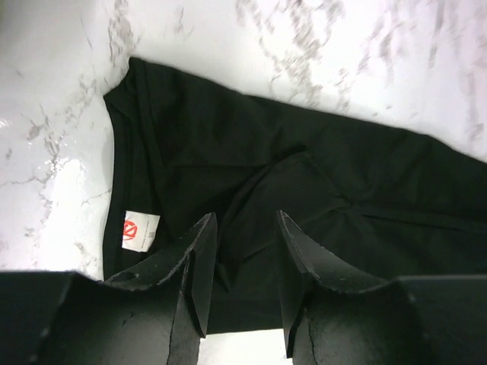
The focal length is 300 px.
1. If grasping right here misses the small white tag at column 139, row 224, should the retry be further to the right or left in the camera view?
left
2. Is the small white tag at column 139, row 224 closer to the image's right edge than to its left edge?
no
